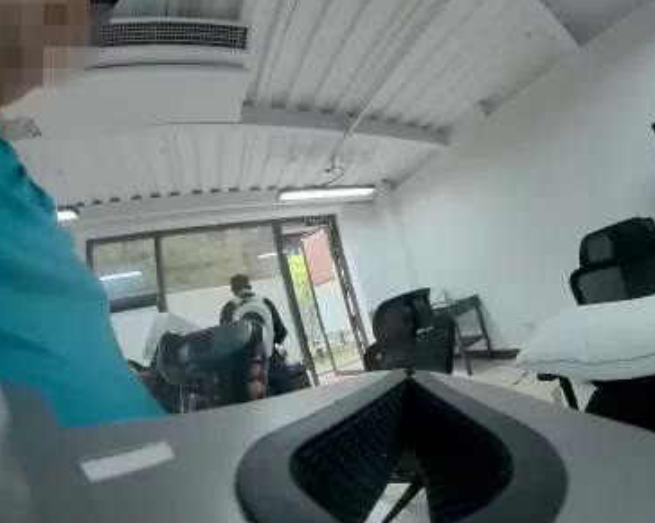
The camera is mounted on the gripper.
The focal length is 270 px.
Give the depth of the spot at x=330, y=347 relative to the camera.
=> The depth is 3914 mm.
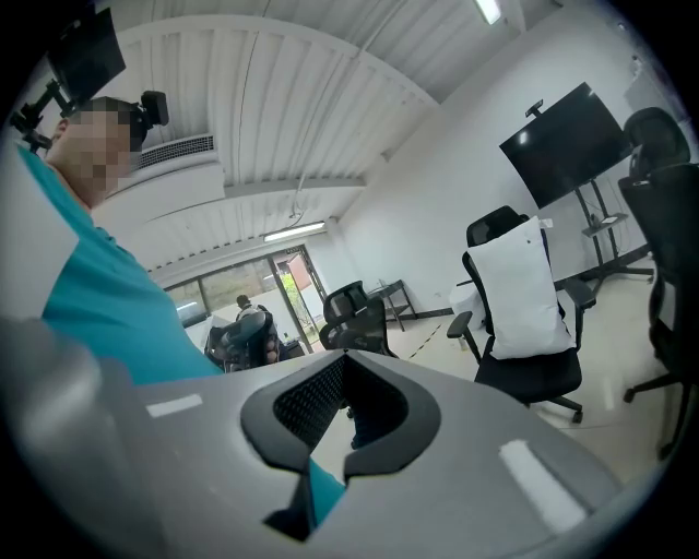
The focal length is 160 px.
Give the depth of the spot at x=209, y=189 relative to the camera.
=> The depth is 1222 mm.
